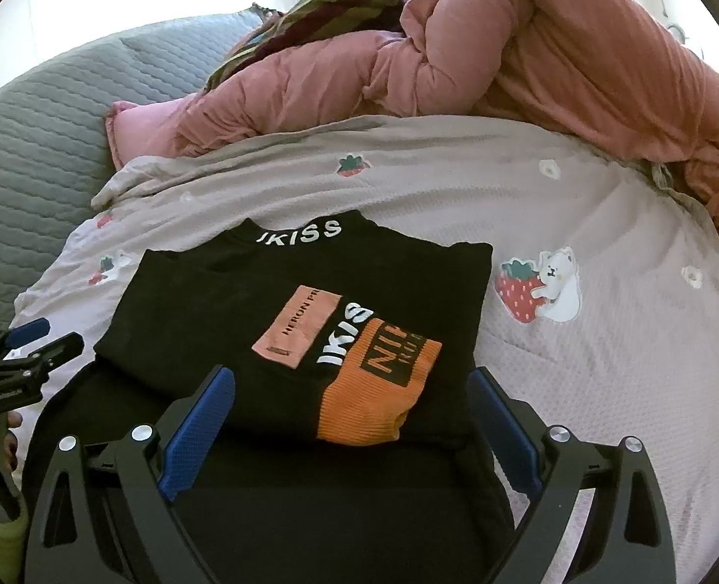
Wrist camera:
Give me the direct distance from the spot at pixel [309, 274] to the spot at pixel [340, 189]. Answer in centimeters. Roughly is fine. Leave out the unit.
15
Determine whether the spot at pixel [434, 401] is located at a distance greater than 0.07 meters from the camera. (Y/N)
Y.
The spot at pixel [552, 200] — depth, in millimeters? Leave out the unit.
292
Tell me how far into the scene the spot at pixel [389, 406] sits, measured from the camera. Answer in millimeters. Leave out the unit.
161
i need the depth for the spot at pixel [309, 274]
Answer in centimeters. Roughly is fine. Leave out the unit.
27
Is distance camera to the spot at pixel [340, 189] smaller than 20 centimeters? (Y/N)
N.
